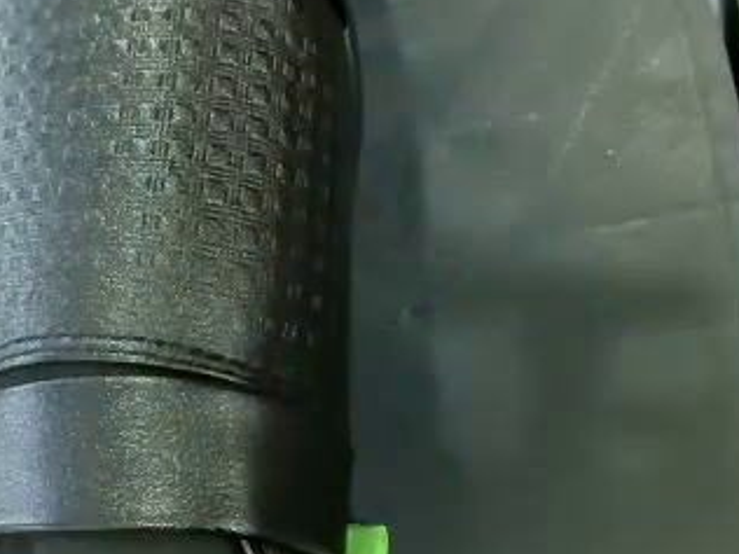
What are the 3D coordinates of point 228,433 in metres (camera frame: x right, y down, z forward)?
(-0.018, 0.020, 0.107)

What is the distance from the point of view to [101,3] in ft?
0.381

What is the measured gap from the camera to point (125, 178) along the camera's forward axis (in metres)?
0.112

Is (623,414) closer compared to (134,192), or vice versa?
(134,192)

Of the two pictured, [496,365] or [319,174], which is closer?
[319,174]

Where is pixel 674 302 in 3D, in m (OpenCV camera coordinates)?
(0.085, 0.006, 0.227)

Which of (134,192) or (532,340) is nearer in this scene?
(134,192)

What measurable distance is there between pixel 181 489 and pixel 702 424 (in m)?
0.174

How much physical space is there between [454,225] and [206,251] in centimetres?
13.8

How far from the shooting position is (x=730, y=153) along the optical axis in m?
0.220

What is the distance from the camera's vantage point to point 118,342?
106 millimetres

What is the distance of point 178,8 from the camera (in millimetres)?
118

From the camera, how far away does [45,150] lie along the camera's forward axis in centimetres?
11.3

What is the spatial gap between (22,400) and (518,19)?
180 mm

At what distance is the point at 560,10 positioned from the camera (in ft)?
0.752

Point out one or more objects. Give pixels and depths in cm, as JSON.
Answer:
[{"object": "glossy black shoe", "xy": [148, 244], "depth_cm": 11.0}, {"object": "stand", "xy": [581, 244], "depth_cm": 23.3}]

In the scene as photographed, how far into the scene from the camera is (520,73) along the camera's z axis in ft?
0.767
